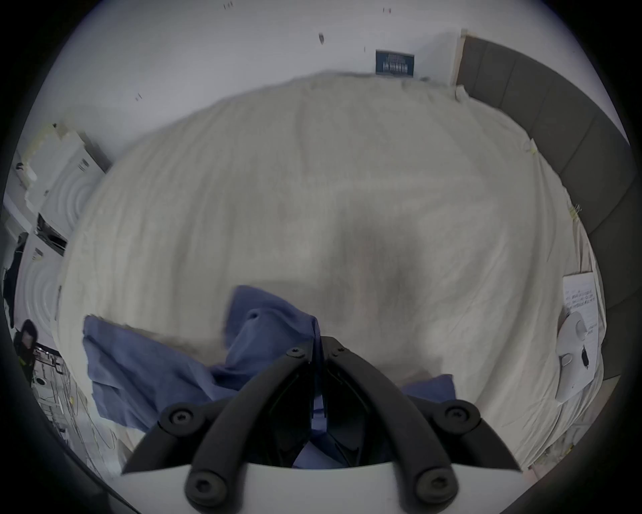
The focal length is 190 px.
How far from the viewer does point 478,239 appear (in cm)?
18.8

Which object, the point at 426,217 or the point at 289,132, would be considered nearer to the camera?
the point at 426,217

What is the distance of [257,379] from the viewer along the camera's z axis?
0.209ft

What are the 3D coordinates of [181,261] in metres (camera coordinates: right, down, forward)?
(-0.204, 0.006, 0.228)

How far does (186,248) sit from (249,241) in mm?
111

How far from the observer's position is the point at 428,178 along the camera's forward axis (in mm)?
238

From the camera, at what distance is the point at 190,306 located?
0.650 ft

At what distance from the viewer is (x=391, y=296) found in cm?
17.9

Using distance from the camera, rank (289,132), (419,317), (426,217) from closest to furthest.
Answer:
(419,317) < (426,217) < (289,132)

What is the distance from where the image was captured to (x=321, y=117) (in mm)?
364

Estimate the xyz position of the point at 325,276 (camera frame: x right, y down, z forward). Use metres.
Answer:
(0.005, 0.020, 0.196)

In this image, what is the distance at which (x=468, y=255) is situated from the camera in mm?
183

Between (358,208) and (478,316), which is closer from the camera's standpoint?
(478,316)

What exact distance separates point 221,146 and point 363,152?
1.094ft

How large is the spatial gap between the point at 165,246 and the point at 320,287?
26.8 centimetres

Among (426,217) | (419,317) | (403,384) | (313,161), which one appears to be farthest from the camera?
(313,161)

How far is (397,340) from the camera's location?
6.31 inches

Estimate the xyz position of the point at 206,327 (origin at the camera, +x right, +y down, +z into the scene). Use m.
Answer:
(-0.133, 0.082, 0.186)

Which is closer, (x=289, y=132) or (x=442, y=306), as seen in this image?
(x=442, y=306)

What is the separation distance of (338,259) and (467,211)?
19.3cm

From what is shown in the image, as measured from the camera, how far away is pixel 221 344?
177mm

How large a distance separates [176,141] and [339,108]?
604mm

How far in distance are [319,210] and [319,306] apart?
11.8 cm
